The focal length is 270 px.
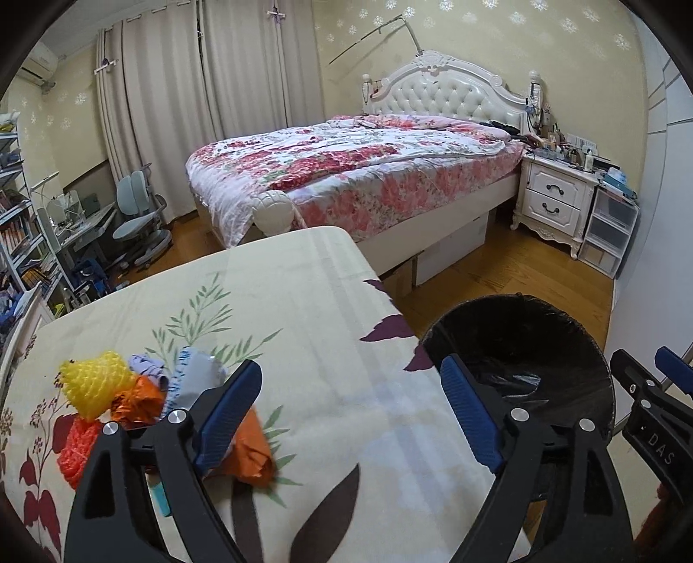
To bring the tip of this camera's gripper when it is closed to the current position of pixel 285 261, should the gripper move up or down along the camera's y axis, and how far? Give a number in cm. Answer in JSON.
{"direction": "up", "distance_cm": 7.1}

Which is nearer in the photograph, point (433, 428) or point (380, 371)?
point (433, 428)

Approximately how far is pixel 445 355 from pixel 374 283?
0.129 metres

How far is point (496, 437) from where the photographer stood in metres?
0.063

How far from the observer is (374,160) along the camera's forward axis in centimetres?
74.2

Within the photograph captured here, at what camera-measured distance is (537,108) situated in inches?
46.38

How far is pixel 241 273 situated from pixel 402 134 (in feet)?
3.972

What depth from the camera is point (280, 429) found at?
0.520 ft

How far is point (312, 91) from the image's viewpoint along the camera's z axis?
2.498m

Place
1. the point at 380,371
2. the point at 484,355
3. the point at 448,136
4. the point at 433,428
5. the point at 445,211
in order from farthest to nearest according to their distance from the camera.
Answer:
the point at 448,136, the point at 445,211, the point at 484,355, the point at 380,371, the point at 433,428

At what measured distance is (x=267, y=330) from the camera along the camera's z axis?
0.760ft

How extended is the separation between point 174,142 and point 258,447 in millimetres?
2889

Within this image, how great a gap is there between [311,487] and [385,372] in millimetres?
99

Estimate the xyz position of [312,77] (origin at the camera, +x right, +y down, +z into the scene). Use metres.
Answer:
(-0.425, -2.544, 2.388)

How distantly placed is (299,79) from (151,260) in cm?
250.2

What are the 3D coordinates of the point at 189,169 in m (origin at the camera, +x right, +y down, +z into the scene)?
(-1.044, -0.799, 1.395)

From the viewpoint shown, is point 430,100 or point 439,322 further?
point 430,100

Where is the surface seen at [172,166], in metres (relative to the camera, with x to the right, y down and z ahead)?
(-1.758, -1.243, 2.020)

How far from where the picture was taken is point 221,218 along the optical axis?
61.5cm

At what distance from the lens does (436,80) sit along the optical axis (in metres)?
1.668

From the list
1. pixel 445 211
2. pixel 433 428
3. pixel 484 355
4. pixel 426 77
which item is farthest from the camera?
pixel 426 77

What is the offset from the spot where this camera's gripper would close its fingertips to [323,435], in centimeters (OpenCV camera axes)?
(-1.6, 5.9, 2.5)

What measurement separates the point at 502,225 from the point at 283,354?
1.901m

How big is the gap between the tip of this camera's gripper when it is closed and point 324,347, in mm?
86

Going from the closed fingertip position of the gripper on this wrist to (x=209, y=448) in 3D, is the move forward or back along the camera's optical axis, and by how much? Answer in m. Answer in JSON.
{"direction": "back", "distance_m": 0.066}

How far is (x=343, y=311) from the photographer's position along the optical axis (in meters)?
0.246
